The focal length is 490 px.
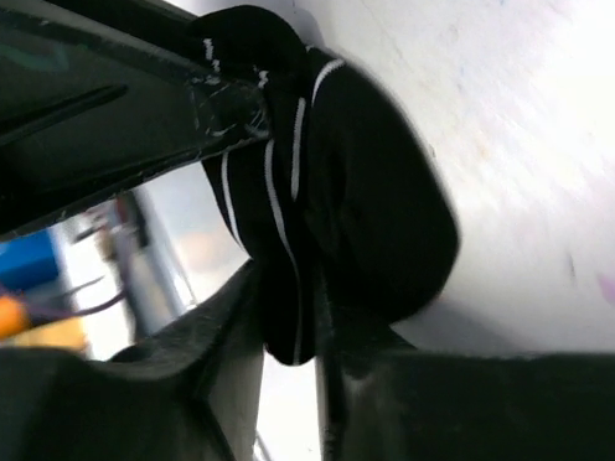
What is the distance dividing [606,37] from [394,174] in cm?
4.9

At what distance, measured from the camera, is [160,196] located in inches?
14.74

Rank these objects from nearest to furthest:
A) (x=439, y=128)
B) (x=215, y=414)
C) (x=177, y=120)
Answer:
(x=215, y=414)
(x=439, y=128)
(x=177, y=120)

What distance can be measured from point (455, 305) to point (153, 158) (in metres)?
0.082

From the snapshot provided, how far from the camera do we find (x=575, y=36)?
6.6cm

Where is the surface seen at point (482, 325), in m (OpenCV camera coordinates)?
(0.037, 0.020, 0.104)

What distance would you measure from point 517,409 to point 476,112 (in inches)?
2.57

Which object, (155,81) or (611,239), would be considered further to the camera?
(155,81)

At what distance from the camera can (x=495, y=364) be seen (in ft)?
0.111

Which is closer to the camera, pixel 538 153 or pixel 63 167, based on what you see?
pixel 538 153

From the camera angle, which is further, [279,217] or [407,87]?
[279,217]

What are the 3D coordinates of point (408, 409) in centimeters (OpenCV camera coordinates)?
(0.7, 1.2, 3.2)

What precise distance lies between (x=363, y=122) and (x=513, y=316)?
50mm

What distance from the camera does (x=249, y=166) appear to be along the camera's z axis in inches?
5.03

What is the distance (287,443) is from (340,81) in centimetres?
22.5

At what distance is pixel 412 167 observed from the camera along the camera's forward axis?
0.102 m

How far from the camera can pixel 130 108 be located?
0.114m

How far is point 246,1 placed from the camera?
149 mm

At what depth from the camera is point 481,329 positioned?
0.104m

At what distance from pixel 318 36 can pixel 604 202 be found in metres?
0.079

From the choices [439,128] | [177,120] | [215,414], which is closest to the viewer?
[215,414]

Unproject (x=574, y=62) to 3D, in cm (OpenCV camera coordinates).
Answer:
(3.8, -2.4, 6.8)

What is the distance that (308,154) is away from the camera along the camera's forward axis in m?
0.121
